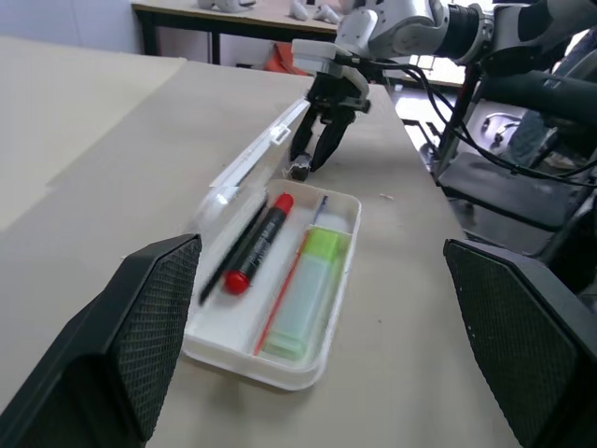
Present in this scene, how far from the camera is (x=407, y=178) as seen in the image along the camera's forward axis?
0.416 m

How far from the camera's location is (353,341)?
0.225 metres

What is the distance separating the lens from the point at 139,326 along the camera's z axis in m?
0.065

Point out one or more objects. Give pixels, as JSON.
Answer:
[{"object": "dark chair", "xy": [522, 187]}]

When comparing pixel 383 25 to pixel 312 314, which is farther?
pixel 383 25

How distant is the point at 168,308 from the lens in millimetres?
79

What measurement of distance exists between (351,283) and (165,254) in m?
0.202

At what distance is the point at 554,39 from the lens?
360 mm

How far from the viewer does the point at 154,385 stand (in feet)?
0.234

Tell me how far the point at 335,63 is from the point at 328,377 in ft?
0.932

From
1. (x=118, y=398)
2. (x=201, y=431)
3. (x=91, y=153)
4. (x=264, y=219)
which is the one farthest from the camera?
(x=91, y=153)

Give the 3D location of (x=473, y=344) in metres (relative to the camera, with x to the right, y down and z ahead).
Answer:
(0.042, 0.028, 0.087)

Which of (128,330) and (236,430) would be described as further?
(236,430)

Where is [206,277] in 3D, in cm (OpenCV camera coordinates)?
(-6.1, 3.4, 24.4)

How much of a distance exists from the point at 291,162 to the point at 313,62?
4.01 inches

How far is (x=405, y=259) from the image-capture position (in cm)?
29.8

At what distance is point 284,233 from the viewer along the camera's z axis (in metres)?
0.302

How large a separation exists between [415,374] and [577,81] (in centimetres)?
103.7
